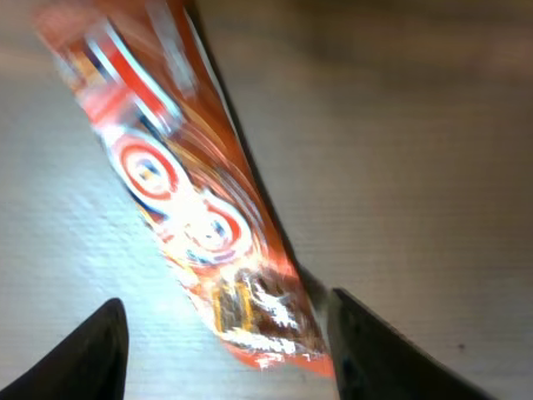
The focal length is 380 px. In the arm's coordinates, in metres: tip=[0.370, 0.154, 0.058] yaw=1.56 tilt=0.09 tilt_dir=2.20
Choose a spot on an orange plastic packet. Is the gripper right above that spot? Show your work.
Orange plastic packet: at (119, 31)
Spot straight below the gripper: (206, 227)
Offset right in the image: about -0.028 m
Offset up in the image: about 0.069 m
Image right, in the arm's axes = (cos(yaw), sin(yaw)) = (cos(1.56), sin(1.56)) = (0.011, 1.000)
Image up, in the arm's axes = (-sin(yaw), cos(yaw)) = (-1.000, 0.011)
Move = offset right * image right + offset up * image up = -0.028 * (0.011, 1.000) + 0.069 * (-1.000, 0.011) = (-0.069, -0.027) m
Target = tip + move = (0.370, 0.154) + (-0.069, -0.027) = (0.301, 0.127) m
Length of the move = sqrt((-0.069)^2 + (-0.027)^2) = 0.074 m
Lined up (within 0.02 m)? 0.074 >= 0.02, so no
